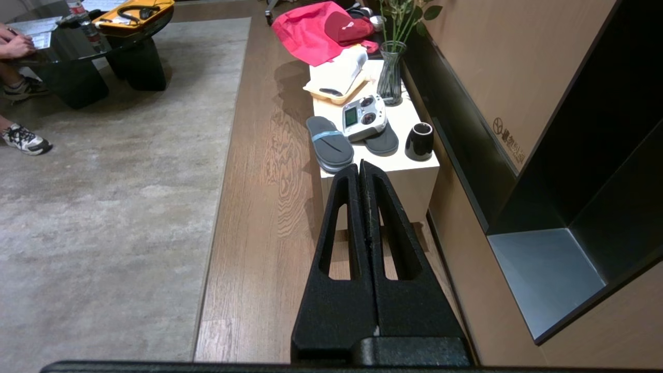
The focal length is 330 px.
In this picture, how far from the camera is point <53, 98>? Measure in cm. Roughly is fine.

Around 215 cm

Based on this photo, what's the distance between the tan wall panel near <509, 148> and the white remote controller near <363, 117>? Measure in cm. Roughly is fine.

Around 47 cm

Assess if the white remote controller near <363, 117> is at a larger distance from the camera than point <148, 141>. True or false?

False

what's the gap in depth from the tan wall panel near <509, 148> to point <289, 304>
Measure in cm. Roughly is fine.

Around 33 cm

